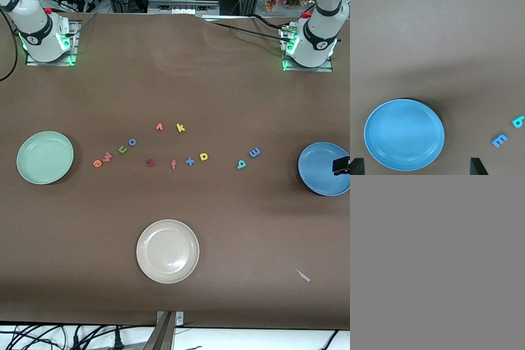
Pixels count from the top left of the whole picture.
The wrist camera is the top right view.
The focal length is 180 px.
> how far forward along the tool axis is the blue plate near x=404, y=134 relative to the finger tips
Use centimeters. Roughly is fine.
~29 cm.
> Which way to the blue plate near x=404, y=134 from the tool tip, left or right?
Left.
